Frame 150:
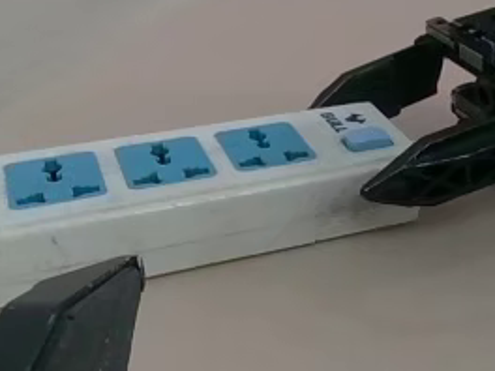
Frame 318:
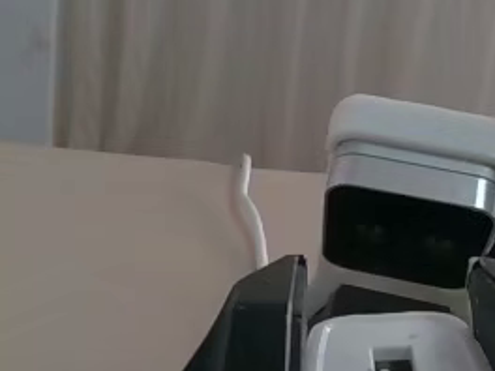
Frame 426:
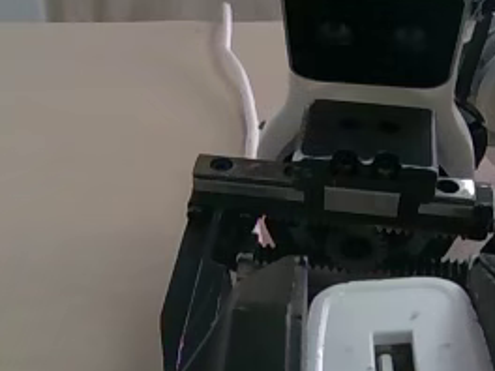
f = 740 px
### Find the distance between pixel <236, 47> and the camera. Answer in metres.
0.588 m

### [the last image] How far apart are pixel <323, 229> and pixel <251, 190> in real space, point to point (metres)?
0.023 m

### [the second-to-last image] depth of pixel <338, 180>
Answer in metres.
0.165 m

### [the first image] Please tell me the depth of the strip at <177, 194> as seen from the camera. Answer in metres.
0.282 m

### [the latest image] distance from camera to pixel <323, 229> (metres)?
0.197 m

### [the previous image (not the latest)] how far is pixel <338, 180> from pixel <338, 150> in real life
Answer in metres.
0.008 m

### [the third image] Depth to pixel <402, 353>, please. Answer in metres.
0.083 m

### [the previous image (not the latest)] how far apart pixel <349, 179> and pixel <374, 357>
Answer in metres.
0.084 m

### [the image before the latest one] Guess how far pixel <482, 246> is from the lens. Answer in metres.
0.167 m

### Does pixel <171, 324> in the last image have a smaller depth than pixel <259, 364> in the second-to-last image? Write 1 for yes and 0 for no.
0

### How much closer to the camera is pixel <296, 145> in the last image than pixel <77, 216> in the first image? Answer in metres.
0.075 m

